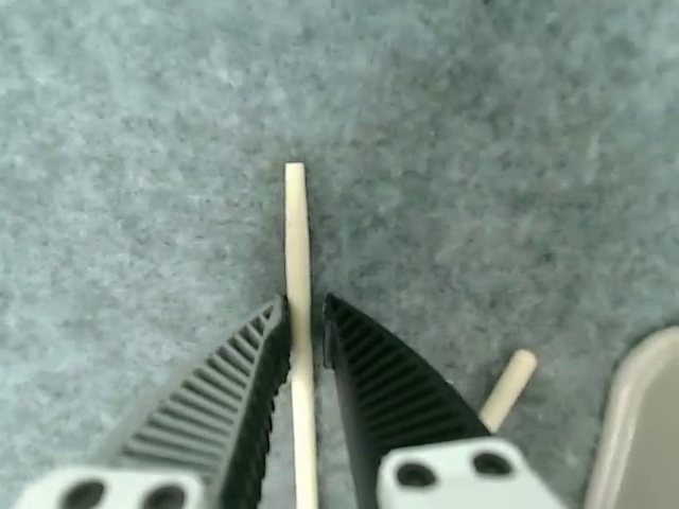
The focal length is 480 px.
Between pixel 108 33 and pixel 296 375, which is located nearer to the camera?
pixel 108 33

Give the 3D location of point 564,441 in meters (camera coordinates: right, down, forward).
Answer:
(0.064, 0.052, 0.135)

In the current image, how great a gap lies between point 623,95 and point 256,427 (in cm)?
10.9

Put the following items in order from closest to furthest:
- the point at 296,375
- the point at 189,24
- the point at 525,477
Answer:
the point at 525,477
the point at 189,24
the point at 296,375

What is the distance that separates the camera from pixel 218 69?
0.349 ft

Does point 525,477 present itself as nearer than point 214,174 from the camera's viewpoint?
Yes

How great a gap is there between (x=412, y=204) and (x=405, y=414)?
0.165ft

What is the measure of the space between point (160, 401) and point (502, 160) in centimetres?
9.0

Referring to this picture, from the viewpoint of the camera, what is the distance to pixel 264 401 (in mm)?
100

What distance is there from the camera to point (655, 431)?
0.125 metres

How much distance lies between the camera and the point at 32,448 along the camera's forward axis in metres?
0.132

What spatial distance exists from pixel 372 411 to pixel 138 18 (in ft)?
0.315

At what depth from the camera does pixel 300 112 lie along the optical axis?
0.359ft

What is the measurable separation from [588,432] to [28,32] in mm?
172

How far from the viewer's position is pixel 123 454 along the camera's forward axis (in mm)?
78

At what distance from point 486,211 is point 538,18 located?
0.044 meters

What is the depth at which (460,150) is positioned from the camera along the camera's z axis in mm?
111

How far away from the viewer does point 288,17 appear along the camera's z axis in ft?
0.339

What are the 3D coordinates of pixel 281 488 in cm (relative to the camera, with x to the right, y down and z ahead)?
(-1.6, 6.5, 13.6)

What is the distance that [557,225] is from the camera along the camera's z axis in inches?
4.60

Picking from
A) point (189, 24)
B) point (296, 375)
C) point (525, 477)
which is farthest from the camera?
point (296, 375)

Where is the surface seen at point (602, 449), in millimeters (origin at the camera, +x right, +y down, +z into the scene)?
(73, 52, 132)

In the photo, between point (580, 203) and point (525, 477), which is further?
point (580, 203)
